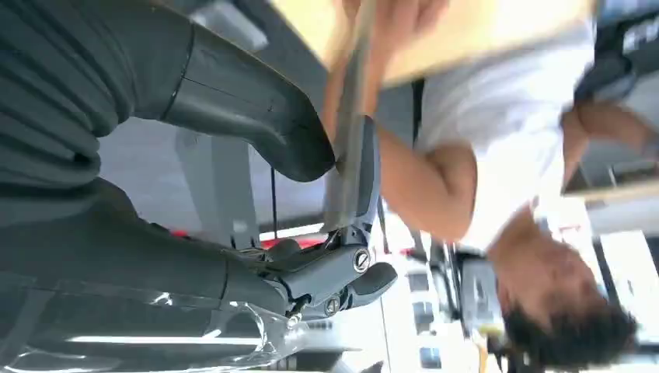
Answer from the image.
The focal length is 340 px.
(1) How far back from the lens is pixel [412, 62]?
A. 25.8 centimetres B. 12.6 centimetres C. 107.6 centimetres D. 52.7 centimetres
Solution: D
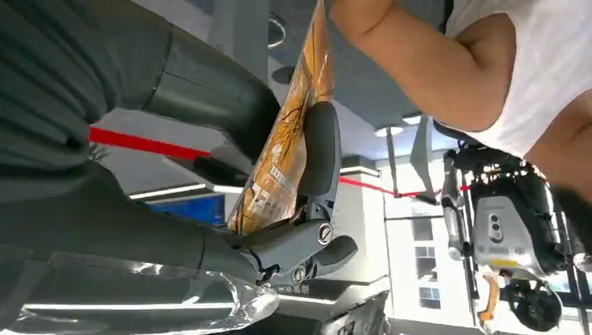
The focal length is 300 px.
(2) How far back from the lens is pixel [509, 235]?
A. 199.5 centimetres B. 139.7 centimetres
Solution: B
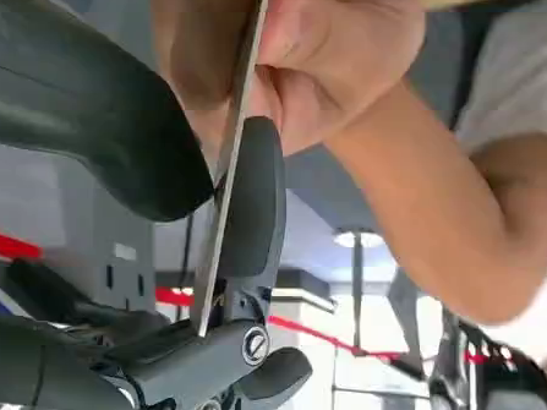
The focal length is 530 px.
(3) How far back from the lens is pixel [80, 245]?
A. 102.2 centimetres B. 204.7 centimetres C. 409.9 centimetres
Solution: A
